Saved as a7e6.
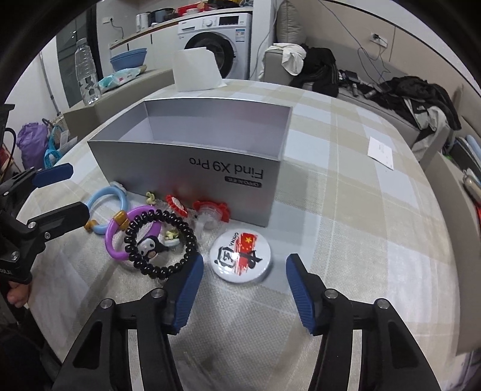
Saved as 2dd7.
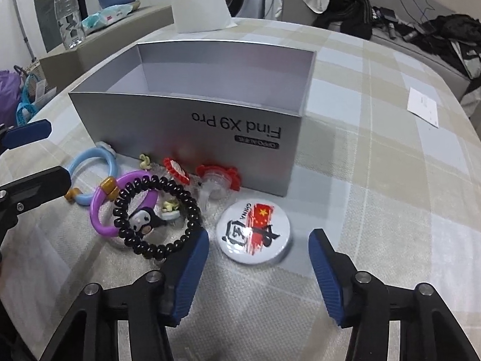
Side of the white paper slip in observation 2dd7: right.
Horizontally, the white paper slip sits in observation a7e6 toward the right.
